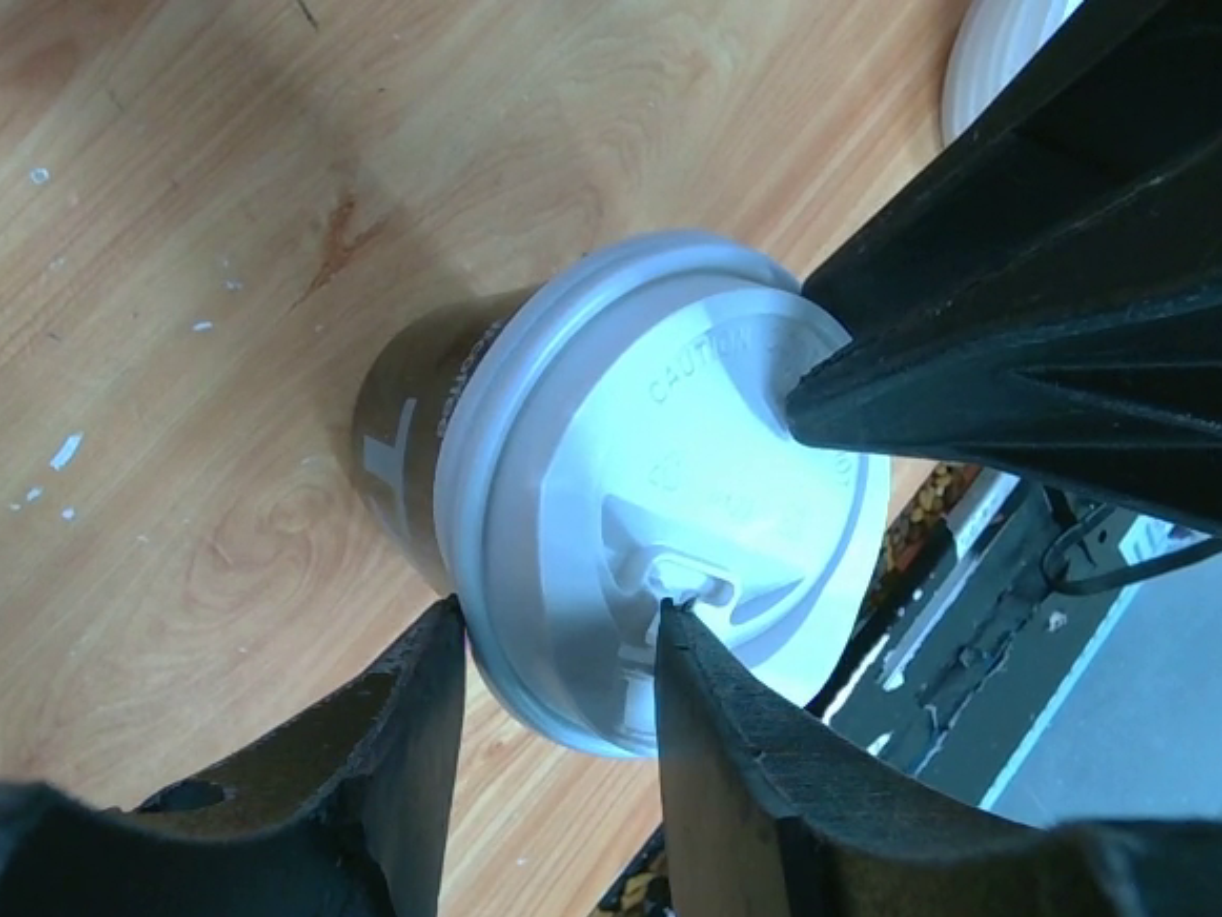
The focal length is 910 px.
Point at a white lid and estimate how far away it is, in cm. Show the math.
Position in the image: (634, 493)
Opposite edges: (446, 561), (798, 444)
Size in pixels = √((798 - 446)² + (561 - 444)²) = 371 px
Actual size ≈ 6.1 cm
Distance from the camera = focal length × actual size / size in pixels = 910 × 6.1 / 371 = 15.0 cm
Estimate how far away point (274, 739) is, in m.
0.09
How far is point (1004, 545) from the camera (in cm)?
37.0
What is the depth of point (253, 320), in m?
0.20
